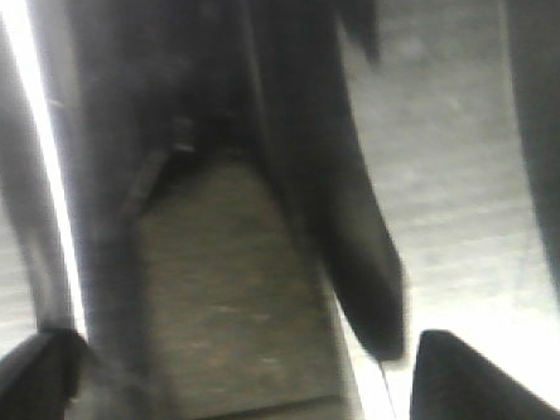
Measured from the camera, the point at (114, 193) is 0.114 m away.
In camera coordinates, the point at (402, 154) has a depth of 0.121 m.
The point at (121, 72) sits 0.105 m from the camera.
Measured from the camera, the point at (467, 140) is 0.122 m away.
